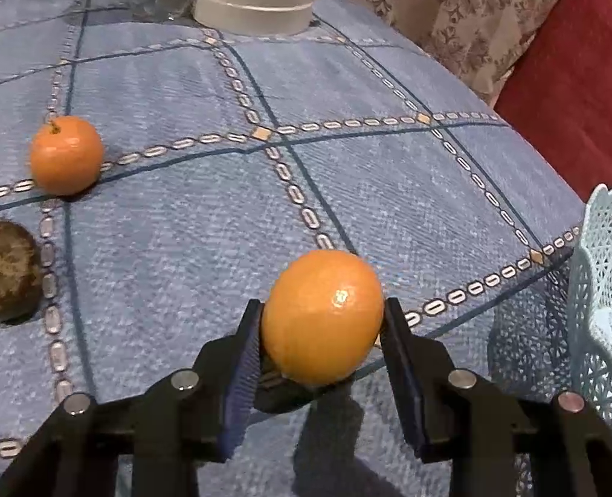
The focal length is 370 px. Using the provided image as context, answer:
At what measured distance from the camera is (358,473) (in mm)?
117

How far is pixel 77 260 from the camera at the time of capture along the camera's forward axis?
0.14m

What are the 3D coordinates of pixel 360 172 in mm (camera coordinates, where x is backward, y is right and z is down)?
(-209, 32, -44)

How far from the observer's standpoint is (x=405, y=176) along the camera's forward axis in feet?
0.71

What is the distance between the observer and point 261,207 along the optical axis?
180 millimetres

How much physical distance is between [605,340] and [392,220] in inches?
4.84

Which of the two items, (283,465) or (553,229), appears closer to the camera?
(283,465)

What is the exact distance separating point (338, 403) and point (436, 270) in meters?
0.09

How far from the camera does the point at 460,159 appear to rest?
0.24 meters

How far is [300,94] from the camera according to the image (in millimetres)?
241

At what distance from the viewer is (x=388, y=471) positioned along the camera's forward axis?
119 millimetres

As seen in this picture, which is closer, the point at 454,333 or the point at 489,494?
the point at 489,494

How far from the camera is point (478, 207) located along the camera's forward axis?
21.4cm

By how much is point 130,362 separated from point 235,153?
0.403 ft

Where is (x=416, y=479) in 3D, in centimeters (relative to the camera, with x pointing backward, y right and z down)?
(-11.7, 4.0, 8.9)

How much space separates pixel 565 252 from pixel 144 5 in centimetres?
44.0
